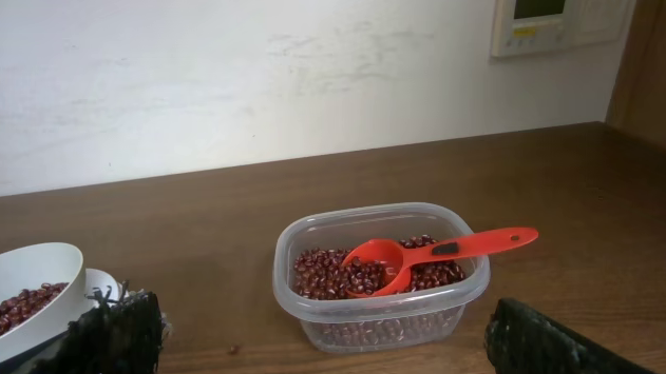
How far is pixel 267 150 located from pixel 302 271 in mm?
375

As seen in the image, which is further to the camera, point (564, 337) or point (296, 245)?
point (296, 245)

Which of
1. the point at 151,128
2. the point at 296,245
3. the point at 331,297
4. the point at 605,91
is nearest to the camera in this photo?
the point at 331,297

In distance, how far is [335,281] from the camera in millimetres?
277

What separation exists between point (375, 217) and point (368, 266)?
0.05 meters

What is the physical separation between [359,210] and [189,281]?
0.20 metres

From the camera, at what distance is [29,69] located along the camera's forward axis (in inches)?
20.44

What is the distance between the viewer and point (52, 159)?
59.0cm

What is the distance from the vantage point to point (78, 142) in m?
0.58

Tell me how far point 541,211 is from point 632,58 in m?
0.39

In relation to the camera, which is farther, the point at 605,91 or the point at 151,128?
the point at 605,91

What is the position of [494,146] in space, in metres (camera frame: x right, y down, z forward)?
(0.280, -0.070, 0.595)

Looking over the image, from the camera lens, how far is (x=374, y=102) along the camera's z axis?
1.961 ft

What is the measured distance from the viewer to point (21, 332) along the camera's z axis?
219 millimetres

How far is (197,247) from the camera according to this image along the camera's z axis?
0.42 metres

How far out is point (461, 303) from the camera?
23.2cm

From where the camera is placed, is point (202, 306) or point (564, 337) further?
point (202, 306)

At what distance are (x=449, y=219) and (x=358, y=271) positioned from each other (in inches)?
3.59

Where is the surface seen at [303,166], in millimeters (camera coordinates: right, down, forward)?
(-51, -35, 597)

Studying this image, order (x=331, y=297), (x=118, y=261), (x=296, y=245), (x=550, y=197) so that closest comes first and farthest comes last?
1. (x=331, y=297)
2. (x=296, y=245)
3. (x=118, y=261)
4. (x=550, y=197)

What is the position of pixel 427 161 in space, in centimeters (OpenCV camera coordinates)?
(15.7, -4.2, 56.8)

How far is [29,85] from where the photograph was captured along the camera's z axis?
531 mm
